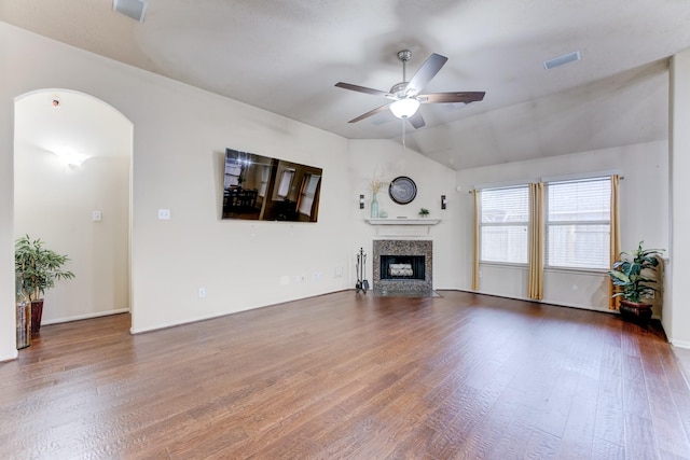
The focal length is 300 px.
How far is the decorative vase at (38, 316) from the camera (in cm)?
336.1
